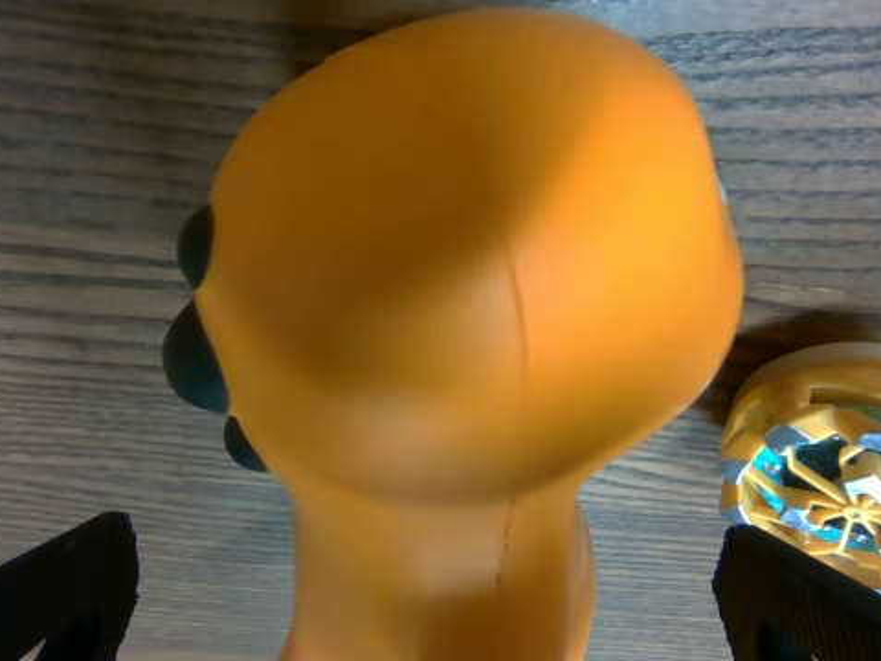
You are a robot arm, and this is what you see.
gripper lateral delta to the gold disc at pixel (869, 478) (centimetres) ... right 7.9
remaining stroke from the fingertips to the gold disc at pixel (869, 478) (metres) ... 0.012
